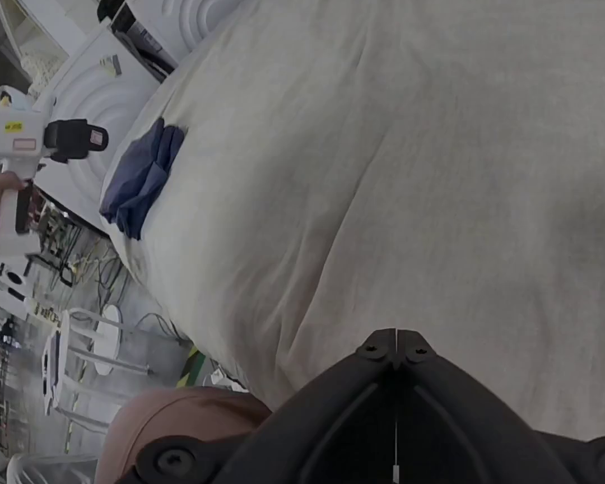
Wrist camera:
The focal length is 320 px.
Prompt: how far the surface at (488, 257) from the surface at (591, 0)
Response: That's roughly 27.5 cm.

Prompt: Estimate the distance that separates the surface at (343, 434) and the surface at (294, 432).
Response: ~1.2 cm

Prompt: depth of the surface at (591, 0)
Response: Estimated at 14.1 cm.

Prompt: Any idea how far the surface at (302, 291) is from the surface at (191, 71)?
Response: Looks like 76.8 cm.

Prompt: Tell me if the surface at (488, 257) is nearer to the camera than 20 cm. Return a boolean.
Response: True

Prompt: Report the depth value at the surface at (191, 71).
Response: 74.7 cm.

Prompt: Can you see whether the surface at (294, 432) or the surface at (357, 102) is farther from the camera?
Response: The surface at (357, 102) is farther.

Prompt: Please tell me the depth of the surface at (302, 291) as seen from the camera.
Response: Roughly 22.2 cm from the viewpoint.

